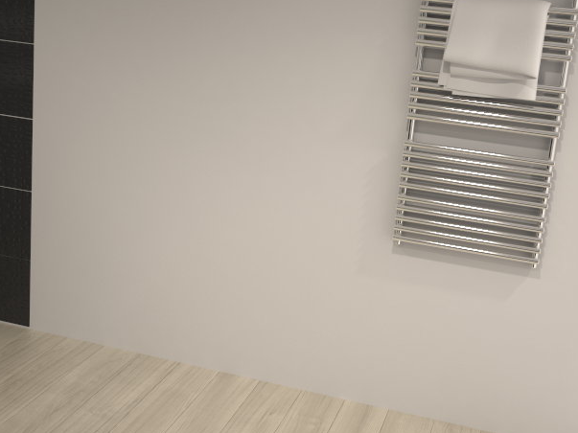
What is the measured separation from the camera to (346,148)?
2.84 meters

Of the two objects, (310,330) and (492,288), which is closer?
(492,288)

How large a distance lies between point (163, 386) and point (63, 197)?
2.63 feet

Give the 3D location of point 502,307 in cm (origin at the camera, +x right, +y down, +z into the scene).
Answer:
(71, 30, 282)

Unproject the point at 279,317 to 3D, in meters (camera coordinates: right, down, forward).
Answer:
(-0.03, 0.36, 3.07)

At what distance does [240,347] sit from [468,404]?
2.74ft

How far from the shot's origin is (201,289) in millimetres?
3134

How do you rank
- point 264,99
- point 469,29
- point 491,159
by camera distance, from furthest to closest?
point 264,99 > point 491,159 > point 469,29

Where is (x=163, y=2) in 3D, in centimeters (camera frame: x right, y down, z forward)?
(-43, -74, 290)

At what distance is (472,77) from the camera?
2593mm

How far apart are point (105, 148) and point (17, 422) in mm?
994

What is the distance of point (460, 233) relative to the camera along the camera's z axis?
280cm

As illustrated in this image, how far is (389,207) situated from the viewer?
9.33 ft

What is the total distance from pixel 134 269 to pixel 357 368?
901 millimetres

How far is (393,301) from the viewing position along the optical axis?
9.59ft

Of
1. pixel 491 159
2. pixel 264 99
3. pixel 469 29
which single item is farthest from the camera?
pixel 264 99

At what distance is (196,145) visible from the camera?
3.00 m

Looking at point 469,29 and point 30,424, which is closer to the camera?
point 469,29

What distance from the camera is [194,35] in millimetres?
2900

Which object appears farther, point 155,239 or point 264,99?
point 155,239

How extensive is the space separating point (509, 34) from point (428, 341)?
42.2 inches

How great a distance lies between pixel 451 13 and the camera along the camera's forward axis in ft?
8.37

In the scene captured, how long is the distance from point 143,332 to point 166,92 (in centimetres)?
93
